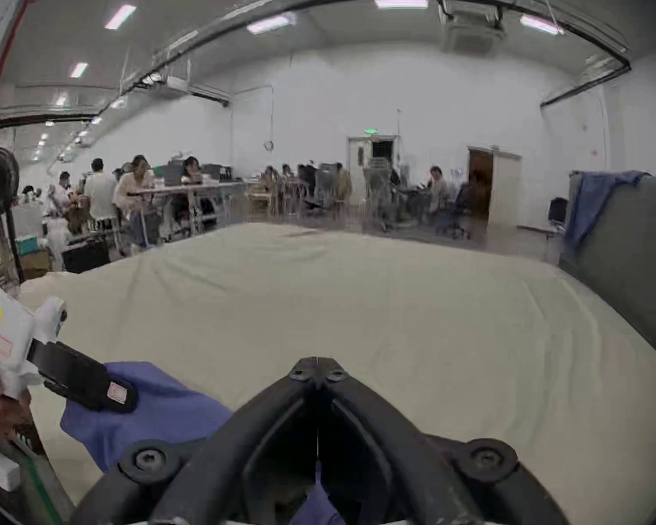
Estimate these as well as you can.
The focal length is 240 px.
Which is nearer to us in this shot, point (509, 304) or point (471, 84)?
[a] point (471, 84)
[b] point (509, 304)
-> b
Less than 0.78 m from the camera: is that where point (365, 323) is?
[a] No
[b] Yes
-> b
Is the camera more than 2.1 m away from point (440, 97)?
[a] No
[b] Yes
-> b
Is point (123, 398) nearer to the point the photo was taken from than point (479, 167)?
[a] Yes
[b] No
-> a
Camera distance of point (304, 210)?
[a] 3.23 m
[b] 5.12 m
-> b
